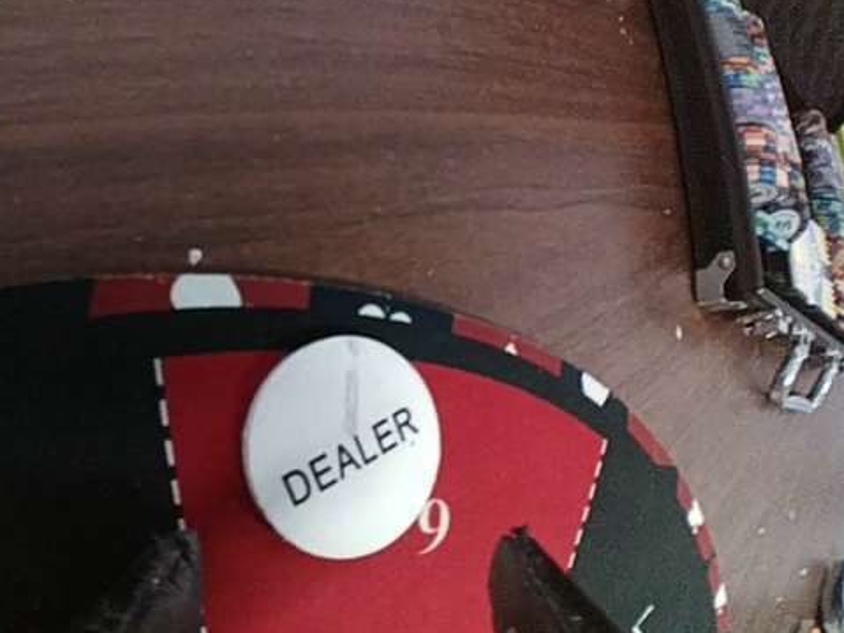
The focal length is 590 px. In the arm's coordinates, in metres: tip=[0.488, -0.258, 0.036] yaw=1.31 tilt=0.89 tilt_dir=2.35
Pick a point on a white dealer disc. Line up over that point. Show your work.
White dealer disc: at (342, 438)
Where the gripper would land: (295, 547)
Error right in the picture ≈ 0.009 m
Error up in the picture ≈ 0.023 m
Picture right, in the arm's axes = (cos(yaw), sin(yaw)) = (cos(1.31), sin(1.31)) = (0.258, 0.966)
Picture up, in the arm's axes = (-sin(yaw), cos(yaw)) = (-0.966, 0.258)
Move = error right × picture right + error up × picture up = 0.009 × (0.258, 0.966) + 0.023 × (-0.966, 0.258) = (-0.020, 0.015) m
New position = tip + move = (0.488, -0.258) + (-0.020, 0.015) = (0.468, -0.243) m
Distance to move = √((-0.020)² + 0.015²) = 0.025 m
Lined up before the move (within 0.02 m)? 0.025 ≥ 0.02, so no
